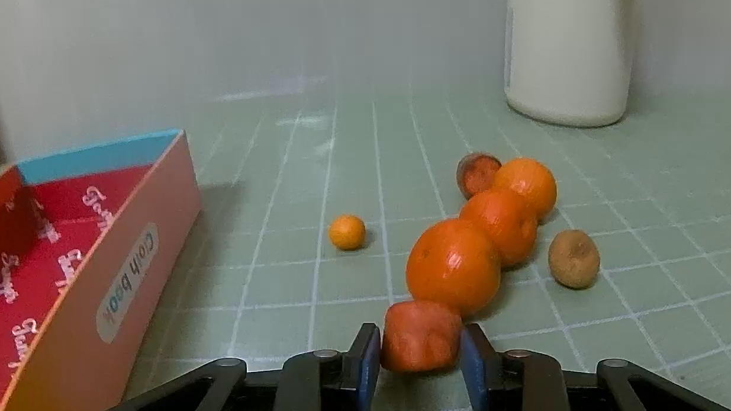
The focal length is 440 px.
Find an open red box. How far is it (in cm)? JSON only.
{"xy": [126, 269], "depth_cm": 17.1}
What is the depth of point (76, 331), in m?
0.125
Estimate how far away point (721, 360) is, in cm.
16.0
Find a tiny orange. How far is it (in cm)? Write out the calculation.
Position in the image: (346, 232)
Edges: (327, 232), (366, 232)
Apparent span = 366 - 327 = 39 px
Real span ≈ 2.1 cm
Depth = focal length · real span / apparent span = 440 · 2.1 / 39 = 23.7 cm
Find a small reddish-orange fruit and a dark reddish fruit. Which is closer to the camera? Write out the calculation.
Small reddish-orange fruit: pixel (422, 340), depth ≈ 15.6 cm
Dark reddish fruit: pixel (476, 173), depth ≈ 26.8 cm
Depths: 15.6 < 26.8
Answer: small reddish-orange fruit
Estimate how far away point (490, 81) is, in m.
0.494
